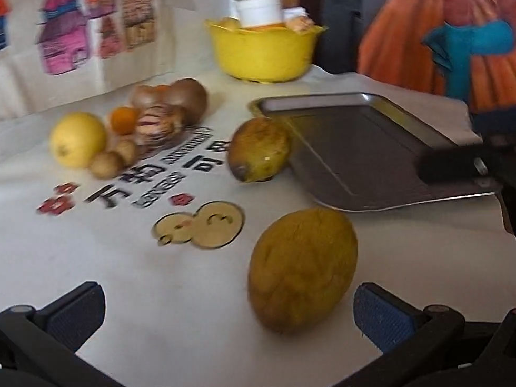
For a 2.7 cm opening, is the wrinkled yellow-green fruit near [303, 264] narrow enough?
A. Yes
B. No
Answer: B
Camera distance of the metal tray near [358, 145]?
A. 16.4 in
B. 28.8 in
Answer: A
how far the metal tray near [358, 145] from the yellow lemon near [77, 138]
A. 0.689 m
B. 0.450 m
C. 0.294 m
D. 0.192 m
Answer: C
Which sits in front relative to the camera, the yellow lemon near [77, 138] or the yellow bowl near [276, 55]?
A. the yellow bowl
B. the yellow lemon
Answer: B
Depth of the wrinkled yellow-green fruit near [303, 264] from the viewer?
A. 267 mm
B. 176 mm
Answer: B
